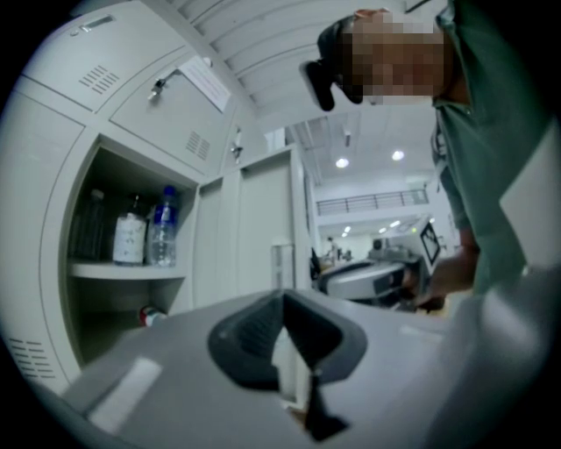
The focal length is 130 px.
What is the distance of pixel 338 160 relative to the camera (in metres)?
5.353

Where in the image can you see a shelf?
[123,272]

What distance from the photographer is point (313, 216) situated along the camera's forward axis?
19.076 ft

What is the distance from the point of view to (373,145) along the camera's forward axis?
14.167 feet

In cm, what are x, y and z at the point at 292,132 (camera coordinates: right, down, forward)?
(32.7, -288.6, 364.0)

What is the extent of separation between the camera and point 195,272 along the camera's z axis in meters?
0.247

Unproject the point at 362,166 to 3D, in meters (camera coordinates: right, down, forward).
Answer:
(3.952, -2.891, 5.594)

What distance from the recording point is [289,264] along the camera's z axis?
0.165 meters

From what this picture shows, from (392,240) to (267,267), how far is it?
19.1cm

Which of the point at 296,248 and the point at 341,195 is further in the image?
the point at 341,195

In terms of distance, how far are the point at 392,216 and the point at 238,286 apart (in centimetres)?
751.0

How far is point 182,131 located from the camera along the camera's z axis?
0.235 meters

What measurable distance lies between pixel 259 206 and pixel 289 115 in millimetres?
1545

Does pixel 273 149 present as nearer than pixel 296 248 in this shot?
No

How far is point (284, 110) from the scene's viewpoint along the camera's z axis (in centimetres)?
115.1

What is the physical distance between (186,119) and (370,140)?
6.228 m

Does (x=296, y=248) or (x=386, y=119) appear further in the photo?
(x=386, y=119)

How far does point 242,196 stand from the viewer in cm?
22.9
